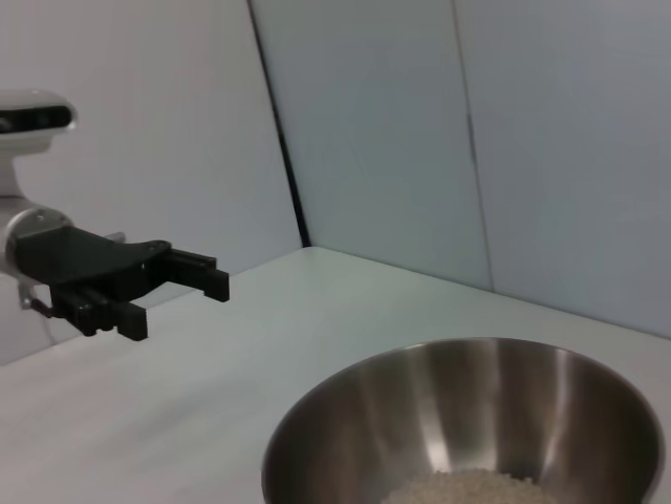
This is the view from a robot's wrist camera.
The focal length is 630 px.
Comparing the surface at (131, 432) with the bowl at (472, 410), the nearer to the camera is the bowl at (472, 410).
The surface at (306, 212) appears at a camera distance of 102.4 centimetres.
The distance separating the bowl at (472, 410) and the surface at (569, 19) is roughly 33.7 centimetres.
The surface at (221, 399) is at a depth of 62.7 centimetres.
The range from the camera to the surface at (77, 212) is 83.6 centimetres.
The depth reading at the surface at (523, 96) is 60.7 centimetres.
